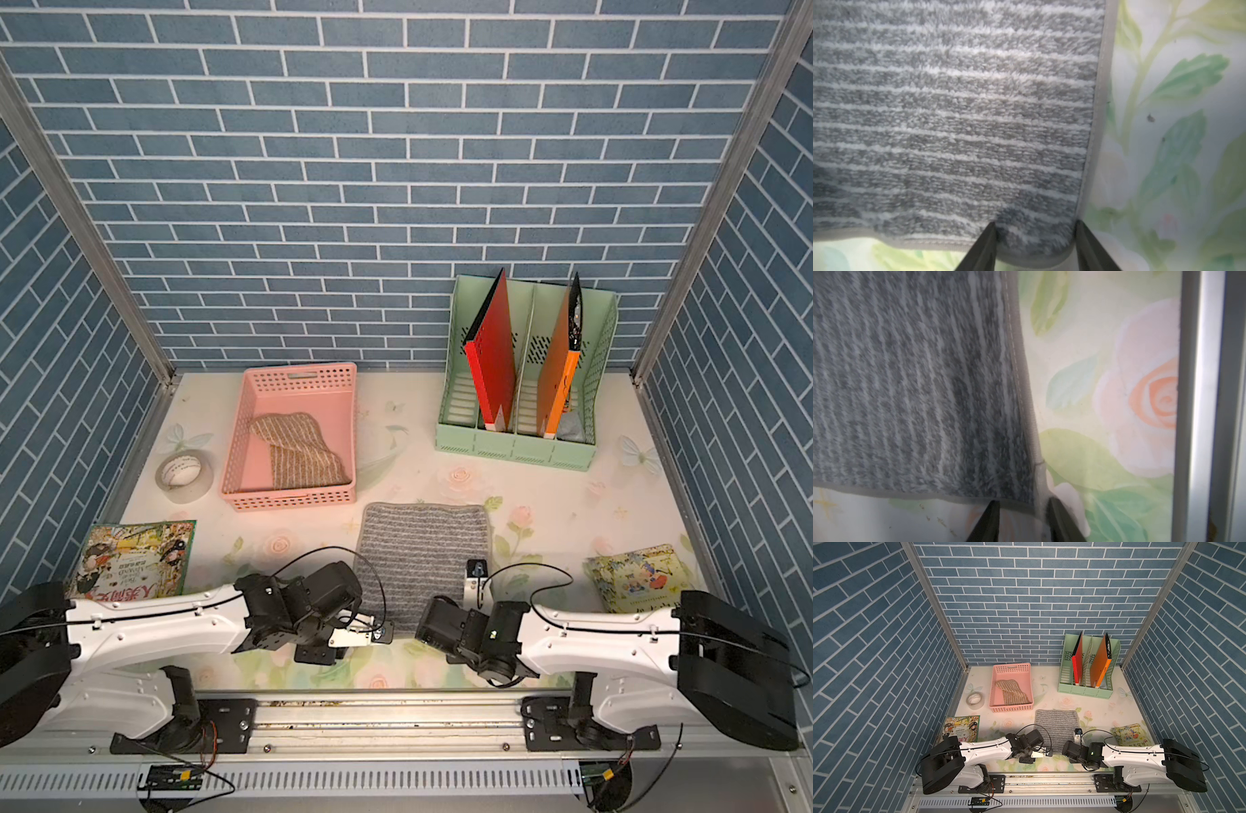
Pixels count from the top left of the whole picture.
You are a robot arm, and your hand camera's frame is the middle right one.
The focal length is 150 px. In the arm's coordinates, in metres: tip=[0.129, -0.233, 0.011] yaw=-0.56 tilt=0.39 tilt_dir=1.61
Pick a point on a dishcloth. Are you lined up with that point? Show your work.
Dishcloth: at (930, 388)
Going straight down, the gripper lands at: (1026, 497)
Gap right in the image ~ -0.057 m
Gap up in the image ~ 0.063 m
Image right, in the arm's axes = (cos(yaw), sin(yaw)) = (cos(-0.56), sin(-0.56)) = (0.847, -0.531)
Image up, in the arm's axes = (-sin(yaw), cos(yaw)) = (0.531, 0.847)
Move = gap right * image right + gap up * image up = -0.057 * (0.847, -0.531) + 0.063 * (0.531, 0.847) = (-0.015, 0.084) m
Target = tip + move = (0.129, -0.233) + (-0.015, 0.084) = (0.114, -0.149) m
Length of the move = sqrt((-0.015)**2 + 0.084**2) = 0.085 m
Lined up (within 0.02 m)? 0.085 >= 0.02, so no
